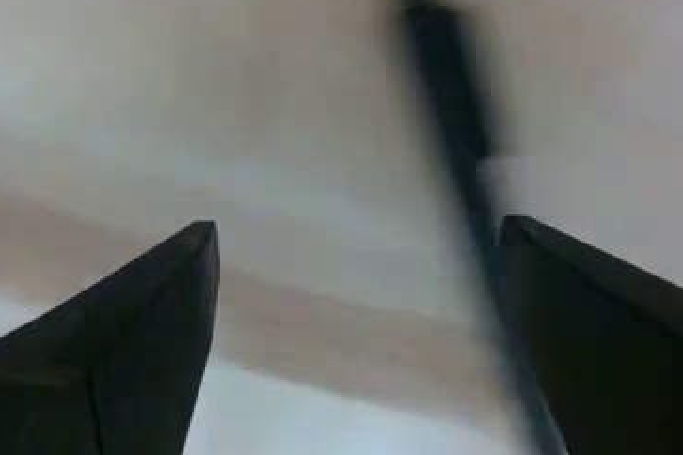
The pen @ <448, 117> lies to the gripper's right.
The approach depth from the fingertips to the pen @ <448, 117> is about 0.9 centimeters.
